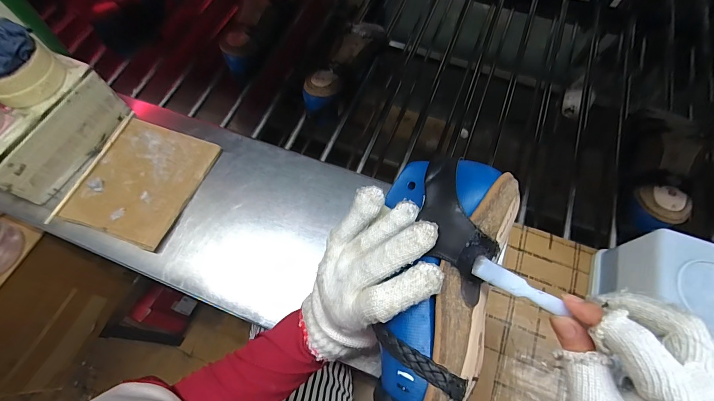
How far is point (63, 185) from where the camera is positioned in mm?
492

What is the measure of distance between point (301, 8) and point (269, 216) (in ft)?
1.567

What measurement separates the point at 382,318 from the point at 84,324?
797 mm

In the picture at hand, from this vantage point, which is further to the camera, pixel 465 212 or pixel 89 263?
pixel 89 263

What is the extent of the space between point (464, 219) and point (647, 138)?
0.471 meters

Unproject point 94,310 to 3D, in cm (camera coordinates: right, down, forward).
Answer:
(-56.9, 23.9, 72.4)

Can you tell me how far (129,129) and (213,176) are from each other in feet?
0.547

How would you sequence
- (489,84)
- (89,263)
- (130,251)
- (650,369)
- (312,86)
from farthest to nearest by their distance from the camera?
(489,84), (89,263), (312,86), (130,251), (650,369)

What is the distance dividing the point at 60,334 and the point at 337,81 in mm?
728

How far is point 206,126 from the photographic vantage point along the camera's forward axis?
1.758 ft

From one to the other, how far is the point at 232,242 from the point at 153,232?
0.108 metres

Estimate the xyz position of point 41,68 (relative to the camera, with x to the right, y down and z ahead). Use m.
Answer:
(-0.412, -0.173, 0.436)

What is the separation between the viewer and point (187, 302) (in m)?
1.061

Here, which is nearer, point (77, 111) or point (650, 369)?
point (650, 369)

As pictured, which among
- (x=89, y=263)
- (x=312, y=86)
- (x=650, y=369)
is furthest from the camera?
(x=89, y=263)

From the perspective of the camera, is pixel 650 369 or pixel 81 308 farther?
pixel 81 308

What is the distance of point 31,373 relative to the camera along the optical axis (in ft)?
2.068

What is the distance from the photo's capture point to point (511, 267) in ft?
1.354

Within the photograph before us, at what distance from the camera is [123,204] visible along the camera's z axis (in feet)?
1.505

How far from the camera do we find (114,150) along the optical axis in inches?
20.08

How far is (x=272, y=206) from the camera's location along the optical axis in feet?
1.514

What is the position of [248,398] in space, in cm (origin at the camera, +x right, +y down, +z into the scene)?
(-10.1, 18.3, 30.8)

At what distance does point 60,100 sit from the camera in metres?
0.451
